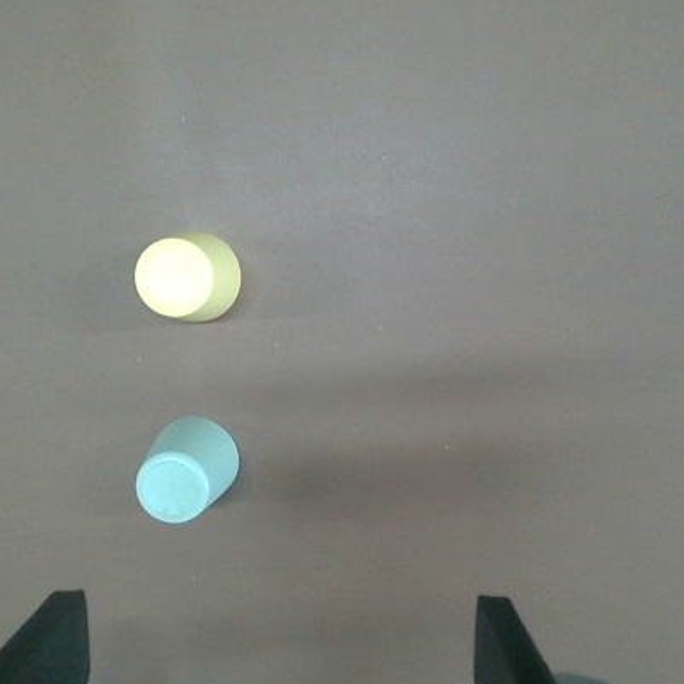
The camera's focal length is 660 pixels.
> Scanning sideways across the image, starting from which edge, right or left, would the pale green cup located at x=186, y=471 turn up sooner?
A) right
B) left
B)
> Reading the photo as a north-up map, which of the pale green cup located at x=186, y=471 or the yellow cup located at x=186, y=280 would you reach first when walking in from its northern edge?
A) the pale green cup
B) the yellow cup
B)
